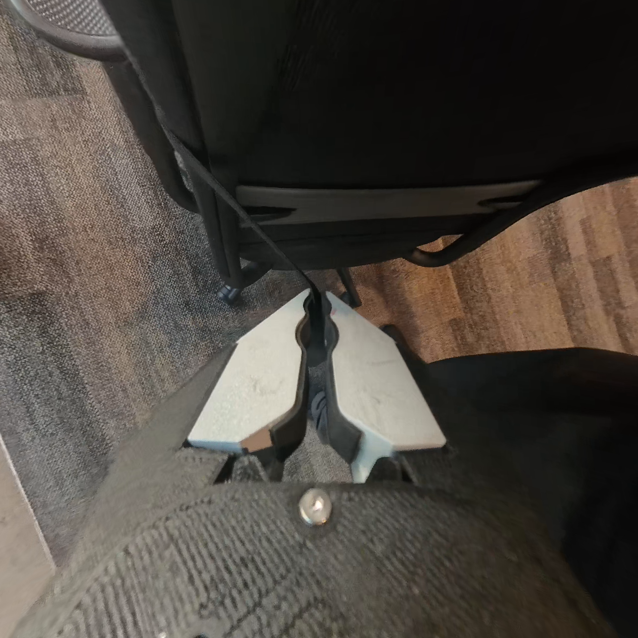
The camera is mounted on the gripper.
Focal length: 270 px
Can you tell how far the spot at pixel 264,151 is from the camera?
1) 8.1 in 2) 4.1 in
1
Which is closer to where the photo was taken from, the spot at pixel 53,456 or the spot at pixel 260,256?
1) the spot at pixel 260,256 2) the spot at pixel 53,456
1
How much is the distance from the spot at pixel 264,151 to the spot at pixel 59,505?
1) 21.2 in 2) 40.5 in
2
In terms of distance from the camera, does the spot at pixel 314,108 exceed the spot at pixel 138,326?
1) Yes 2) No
2
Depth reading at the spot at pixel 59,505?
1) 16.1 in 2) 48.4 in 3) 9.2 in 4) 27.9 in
4
